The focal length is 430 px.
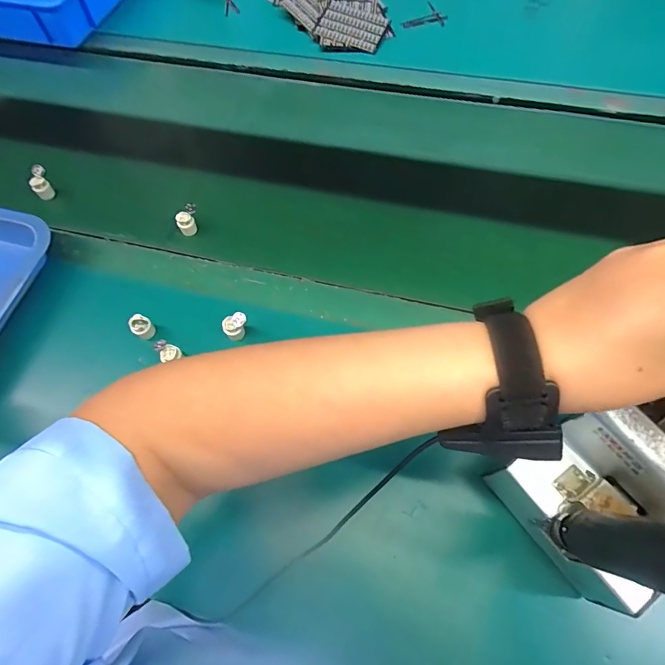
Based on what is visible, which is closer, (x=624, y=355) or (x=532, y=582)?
(x=624, y=355)

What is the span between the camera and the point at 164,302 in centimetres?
53.0

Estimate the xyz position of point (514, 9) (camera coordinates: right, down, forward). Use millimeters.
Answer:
(338, -599, 791)

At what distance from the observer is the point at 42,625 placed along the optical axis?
0.16 meters

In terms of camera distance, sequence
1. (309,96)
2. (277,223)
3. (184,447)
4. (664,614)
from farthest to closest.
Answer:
(277,223)
(309,96)
(664,614)
(184,447)

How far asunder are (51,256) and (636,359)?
58.8 cm

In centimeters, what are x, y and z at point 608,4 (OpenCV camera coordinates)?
(52.9, -62.7, 81.5)

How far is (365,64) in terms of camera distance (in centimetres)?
73.1

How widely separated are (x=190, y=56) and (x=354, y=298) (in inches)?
25.11

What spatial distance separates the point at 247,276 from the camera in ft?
1.68

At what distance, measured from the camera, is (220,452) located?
224 millimetres

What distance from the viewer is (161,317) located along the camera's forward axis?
1.722ft

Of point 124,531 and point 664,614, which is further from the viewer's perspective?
point 664,614

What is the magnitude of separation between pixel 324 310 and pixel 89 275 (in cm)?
29.0

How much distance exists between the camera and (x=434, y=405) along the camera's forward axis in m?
0.22

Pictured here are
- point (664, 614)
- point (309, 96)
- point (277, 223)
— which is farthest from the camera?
point (277, 223)

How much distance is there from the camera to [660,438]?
27.8 centimetres

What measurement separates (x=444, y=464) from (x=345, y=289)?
22.0cm

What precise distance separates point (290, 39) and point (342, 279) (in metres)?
0.45

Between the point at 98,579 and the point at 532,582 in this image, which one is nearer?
the point at 98,579

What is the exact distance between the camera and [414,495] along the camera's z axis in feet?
1.31

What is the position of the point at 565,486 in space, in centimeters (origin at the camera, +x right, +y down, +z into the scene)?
(17.9, 11.9, 32.8)

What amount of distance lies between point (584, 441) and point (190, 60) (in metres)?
0.88
